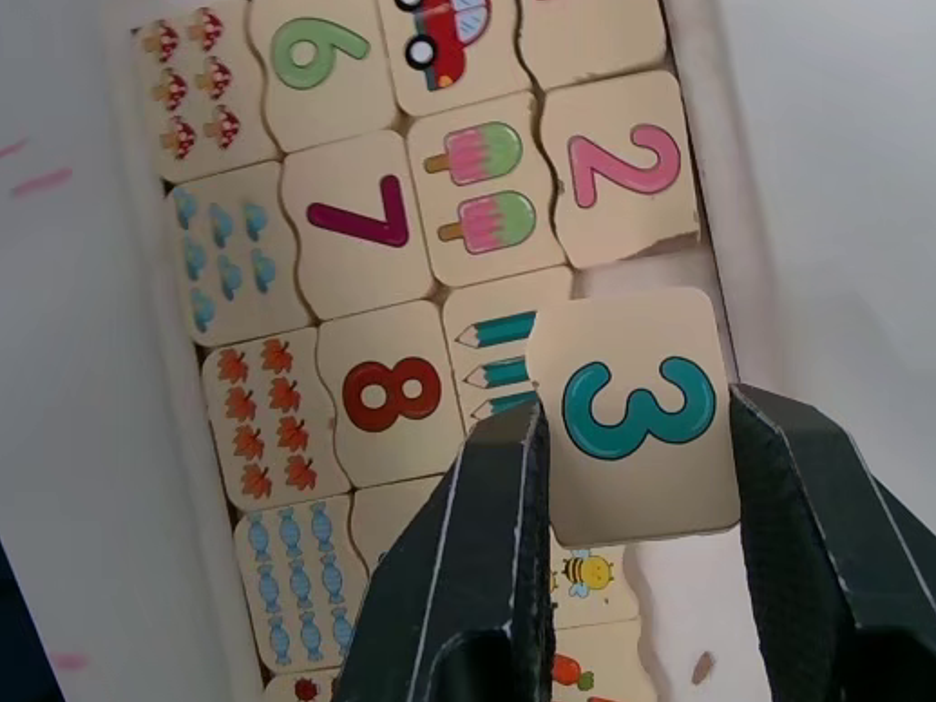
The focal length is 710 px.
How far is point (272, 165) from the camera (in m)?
0.151
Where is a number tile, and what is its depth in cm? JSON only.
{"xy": [317, 37], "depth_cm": 15.0}
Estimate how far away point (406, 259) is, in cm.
14.8
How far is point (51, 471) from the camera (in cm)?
16.7
